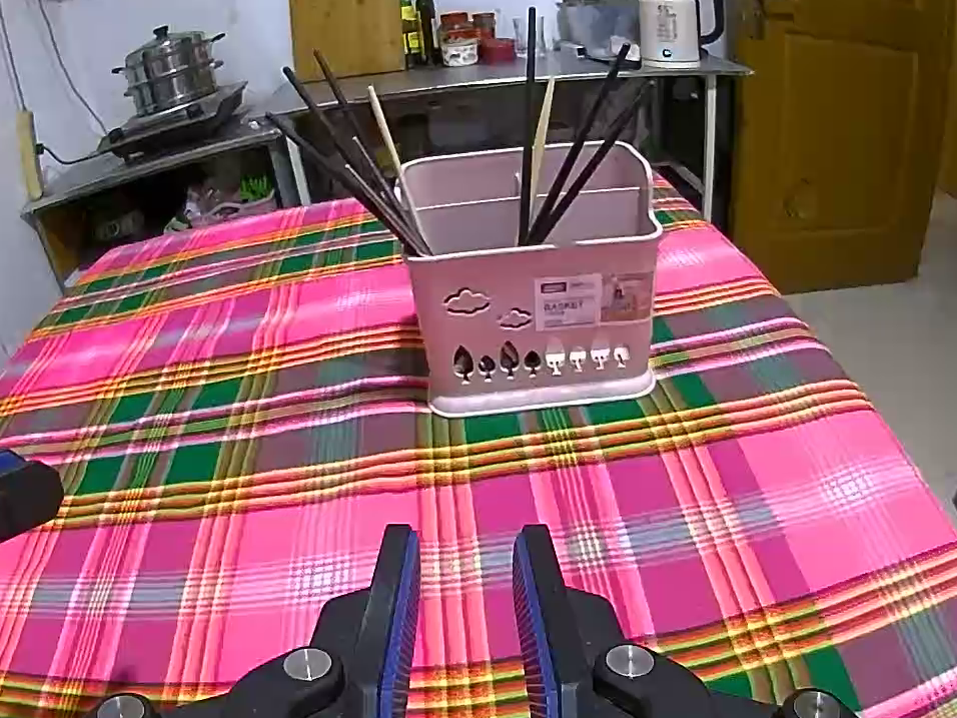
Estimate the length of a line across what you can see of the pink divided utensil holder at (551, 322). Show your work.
Physical span ~ 13.9 cm
Edges: (412, 289), (655, 265)
Span in pixels = sqrt((655 - 412)**2 + (289 - 265)**2) = 244 px
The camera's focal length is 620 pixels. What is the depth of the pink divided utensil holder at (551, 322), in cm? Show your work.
Distance from the camera = focal length * physical span / span in pixels = 620 * 13.9 / 244 = 35.3 cm
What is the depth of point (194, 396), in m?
0.45
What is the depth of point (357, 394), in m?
0.42
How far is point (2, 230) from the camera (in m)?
1.18
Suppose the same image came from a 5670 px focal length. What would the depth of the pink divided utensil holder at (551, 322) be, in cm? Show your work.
Distance from the camera = focal length * physical span / span in pixels = 5670 * 13.9 / 244 = 323.0 cm
